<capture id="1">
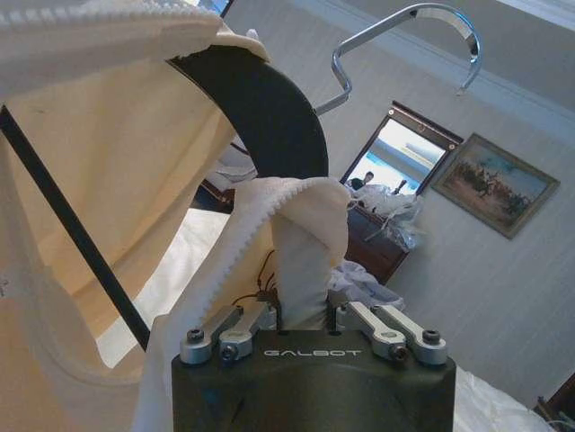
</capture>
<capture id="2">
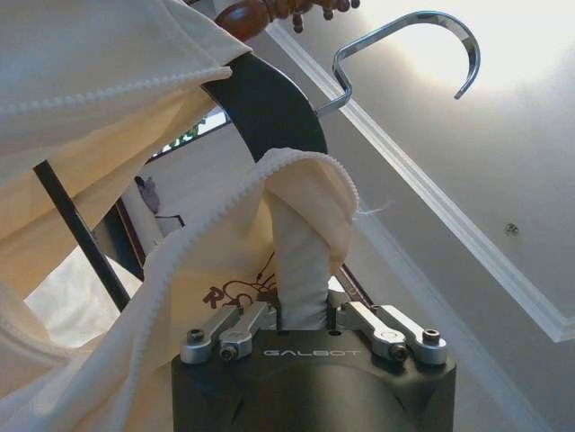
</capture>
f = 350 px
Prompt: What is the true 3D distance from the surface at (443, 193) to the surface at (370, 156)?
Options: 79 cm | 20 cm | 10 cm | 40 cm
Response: 79 cm

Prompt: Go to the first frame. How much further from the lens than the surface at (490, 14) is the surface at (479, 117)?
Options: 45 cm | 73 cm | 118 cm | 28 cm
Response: 73 cm

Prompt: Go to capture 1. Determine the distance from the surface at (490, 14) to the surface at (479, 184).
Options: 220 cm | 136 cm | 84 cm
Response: 136 cm

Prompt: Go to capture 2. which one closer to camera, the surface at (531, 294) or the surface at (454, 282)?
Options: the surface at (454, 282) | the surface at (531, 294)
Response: the surface at (531, 294)

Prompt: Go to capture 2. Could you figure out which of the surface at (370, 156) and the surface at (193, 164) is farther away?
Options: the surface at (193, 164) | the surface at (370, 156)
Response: the surface at (193, 164)

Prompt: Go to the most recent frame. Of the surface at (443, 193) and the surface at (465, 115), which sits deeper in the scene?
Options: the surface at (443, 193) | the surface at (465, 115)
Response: the surface at (443, 193)

